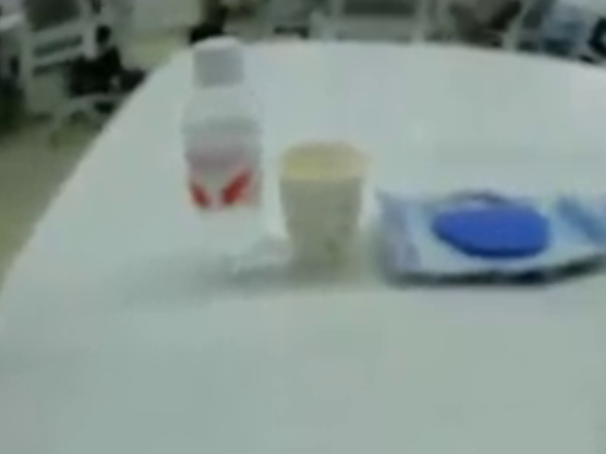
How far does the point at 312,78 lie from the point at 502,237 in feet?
1.729

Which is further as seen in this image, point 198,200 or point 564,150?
point 564,150

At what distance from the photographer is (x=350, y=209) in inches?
14.16

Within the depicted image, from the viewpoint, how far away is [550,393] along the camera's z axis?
0.264 m

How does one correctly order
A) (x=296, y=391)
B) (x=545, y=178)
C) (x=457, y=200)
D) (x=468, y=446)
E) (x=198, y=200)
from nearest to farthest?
(x=468, y=446)
(x=296, y=391)
(x=198, y=200)
(x=457, y=200)
(x=545, y=178)

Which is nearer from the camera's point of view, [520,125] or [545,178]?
[545,178]

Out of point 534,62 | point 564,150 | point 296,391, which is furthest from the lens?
point 534,62

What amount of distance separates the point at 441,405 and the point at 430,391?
0.012 metres

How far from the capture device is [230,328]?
335mm

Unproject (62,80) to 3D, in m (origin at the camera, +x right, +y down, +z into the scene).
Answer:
(-1.583, -0.967, 2.712)

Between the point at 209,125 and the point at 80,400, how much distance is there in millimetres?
198

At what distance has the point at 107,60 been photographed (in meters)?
2.685

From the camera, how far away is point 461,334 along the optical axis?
31.5 centimetres

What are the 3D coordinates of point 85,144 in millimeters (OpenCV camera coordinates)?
(-1310, -524, 2627)

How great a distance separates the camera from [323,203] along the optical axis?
0.347 metres

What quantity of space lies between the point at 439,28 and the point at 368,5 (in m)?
0.458

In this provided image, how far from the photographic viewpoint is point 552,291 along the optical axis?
1.137 ft

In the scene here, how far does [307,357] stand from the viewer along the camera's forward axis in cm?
30.7

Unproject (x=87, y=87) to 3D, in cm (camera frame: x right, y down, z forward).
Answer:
(-139.6, -90.3, 274.0)

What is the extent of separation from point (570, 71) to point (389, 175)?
0.801 metres

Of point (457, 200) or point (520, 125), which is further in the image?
point (520, 125)

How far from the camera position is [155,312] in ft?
1.157

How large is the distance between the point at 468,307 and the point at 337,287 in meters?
0.101
